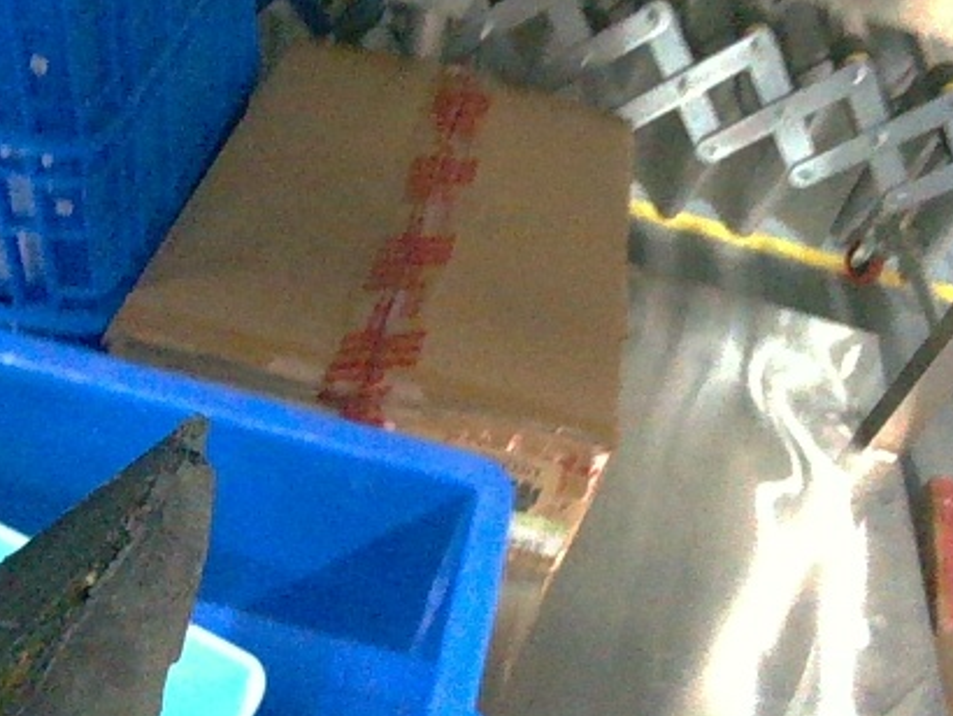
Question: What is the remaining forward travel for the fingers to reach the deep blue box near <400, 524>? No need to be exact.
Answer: 0.25 m

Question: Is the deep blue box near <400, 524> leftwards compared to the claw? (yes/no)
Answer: yes

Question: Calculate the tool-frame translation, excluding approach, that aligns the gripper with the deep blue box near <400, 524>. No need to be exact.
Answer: left by 0.06 m, then down by 0.27 m

